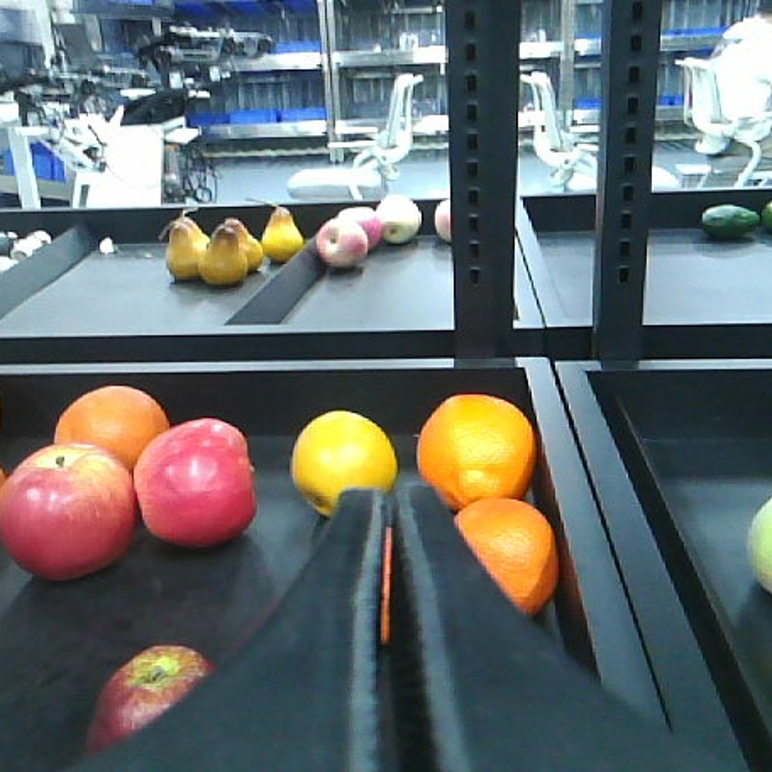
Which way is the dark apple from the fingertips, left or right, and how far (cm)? 11.0 centimeters left
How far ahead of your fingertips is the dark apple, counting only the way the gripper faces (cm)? 20.5 centimeters
